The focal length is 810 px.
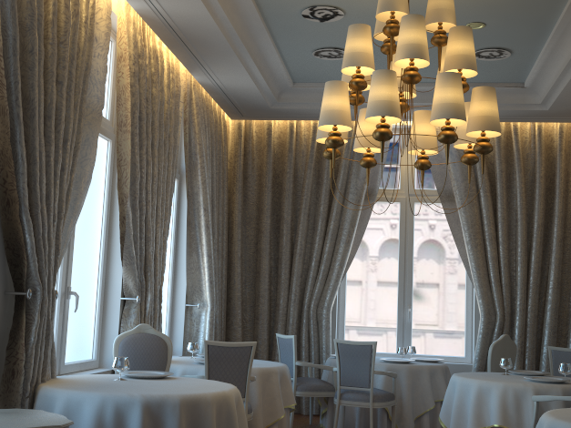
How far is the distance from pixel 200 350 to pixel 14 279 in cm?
482

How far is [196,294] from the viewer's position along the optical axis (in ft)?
33.5

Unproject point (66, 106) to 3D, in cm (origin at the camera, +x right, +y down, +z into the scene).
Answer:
(-166, -82, 611)

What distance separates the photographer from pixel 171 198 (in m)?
8.72

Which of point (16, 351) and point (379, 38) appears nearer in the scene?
point (16, 351)

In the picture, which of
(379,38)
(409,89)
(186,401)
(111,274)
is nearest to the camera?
(186,401)

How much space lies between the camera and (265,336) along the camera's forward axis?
11043 millimetres

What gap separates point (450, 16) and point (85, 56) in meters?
2.90

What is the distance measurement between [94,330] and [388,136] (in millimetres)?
3678

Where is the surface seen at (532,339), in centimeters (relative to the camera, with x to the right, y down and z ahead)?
(321, 163, 1057)

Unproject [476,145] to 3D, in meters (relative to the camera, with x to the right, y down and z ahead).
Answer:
(1.42, -0.51, 6.01)

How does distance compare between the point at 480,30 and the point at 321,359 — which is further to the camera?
the point at 321,359

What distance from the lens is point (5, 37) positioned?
528 centimetres

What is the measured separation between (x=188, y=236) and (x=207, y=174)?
798 mm

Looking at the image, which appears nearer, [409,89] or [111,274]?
[409,89]

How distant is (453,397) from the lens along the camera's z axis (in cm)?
795

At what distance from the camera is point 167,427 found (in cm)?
519

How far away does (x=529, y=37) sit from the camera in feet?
27.6

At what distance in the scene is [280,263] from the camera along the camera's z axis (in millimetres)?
11198

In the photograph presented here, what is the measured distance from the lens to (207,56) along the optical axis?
8.66 m

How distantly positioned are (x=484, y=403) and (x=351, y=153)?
15.4 ft

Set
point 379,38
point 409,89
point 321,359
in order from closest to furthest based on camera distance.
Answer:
point 409,89 → point 379,38 → point 321,359

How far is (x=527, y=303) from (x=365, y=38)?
5.82 metres
